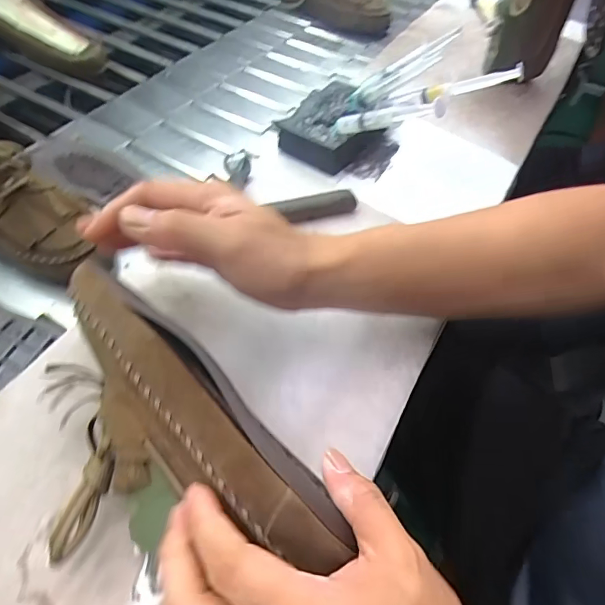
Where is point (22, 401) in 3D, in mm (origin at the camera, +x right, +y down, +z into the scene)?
(-197, 70, 313)

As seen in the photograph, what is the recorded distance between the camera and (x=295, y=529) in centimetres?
21.5

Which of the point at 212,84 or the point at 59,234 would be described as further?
the point at 212,84

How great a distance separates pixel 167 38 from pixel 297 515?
33.08 inches

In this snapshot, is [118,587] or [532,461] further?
[532,461]

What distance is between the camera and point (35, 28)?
0.664 meters

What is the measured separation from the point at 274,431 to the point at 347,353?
8.6 centimetres

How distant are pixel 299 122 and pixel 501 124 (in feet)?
0.917

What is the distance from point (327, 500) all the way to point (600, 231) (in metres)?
0.253

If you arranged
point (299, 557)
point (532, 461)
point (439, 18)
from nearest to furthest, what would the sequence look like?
point (299, 557), point (532, 461), point (439, 18)

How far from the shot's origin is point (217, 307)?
1.192 ft

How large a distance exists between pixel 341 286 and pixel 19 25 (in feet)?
2.290

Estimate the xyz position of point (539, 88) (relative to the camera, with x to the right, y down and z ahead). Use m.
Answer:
(0.335, -0.302, 0.627)

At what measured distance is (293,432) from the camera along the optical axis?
1.020ft

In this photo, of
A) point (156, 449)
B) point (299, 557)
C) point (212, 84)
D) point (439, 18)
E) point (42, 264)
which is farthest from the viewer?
point (439, 18)

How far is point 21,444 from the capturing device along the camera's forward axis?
293 millimetres

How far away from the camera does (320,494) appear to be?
222 millimetres

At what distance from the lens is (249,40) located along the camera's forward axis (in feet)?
2.592

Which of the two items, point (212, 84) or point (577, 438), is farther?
point (212, 84)

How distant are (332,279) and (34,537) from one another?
0.773ft

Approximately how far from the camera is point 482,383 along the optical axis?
0.492 m

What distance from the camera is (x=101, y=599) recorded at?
24.5cm

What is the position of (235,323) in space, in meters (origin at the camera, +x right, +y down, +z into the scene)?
(-0.053, 0.016, 0.356)
